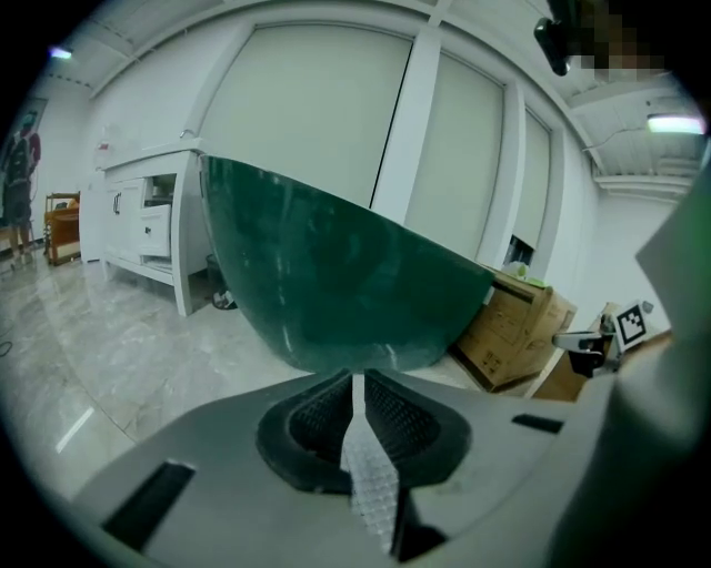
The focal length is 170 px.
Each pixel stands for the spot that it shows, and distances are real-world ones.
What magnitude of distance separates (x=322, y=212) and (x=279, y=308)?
0.840 ft

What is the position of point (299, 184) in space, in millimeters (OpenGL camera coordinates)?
(-108, 186, -277)

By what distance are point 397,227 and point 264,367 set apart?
60.7cm

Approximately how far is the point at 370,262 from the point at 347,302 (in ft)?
0.374

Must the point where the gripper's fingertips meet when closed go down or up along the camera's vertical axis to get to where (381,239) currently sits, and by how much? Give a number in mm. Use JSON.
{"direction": "up", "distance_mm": 150}

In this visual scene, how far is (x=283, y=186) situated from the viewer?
0.273m

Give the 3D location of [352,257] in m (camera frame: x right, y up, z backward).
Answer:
(-0.010, 0.056, -0.354)

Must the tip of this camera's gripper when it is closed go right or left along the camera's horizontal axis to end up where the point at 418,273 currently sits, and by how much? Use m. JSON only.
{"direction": "right", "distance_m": 0.146}

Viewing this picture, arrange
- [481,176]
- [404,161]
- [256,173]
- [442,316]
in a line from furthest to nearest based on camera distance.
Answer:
[481,176], [404,161], [442,316], [256,173]

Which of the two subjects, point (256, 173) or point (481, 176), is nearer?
point (256, 173)

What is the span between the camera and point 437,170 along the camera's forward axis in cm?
101.6

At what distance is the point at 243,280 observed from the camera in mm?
369

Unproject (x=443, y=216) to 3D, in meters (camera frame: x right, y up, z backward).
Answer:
(0.649, 0.508, -1.130)

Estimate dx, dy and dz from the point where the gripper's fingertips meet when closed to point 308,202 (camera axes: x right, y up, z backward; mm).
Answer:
(-101, 209, -183)

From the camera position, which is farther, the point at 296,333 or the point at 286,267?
the point at 296,333

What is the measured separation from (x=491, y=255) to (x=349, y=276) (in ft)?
4.305

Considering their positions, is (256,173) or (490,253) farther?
(490,253)

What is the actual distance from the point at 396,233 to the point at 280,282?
278mm

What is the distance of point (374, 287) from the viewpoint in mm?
400

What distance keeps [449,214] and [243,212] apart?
1308 mm

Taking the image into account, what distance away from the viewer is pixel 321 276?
36.3cm

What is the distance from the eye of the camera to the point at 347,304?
0.409 m

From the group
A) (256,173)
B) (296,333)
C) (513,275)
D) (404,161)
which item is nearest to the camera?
(256,173)

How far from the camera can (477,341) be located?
71.2 cm

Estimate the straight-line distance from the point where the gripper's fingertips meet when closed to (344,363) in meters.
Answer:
0.480

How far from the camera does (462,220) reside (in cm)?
114.4

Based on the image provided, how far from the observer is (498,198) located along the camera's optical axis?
1038 millimetres
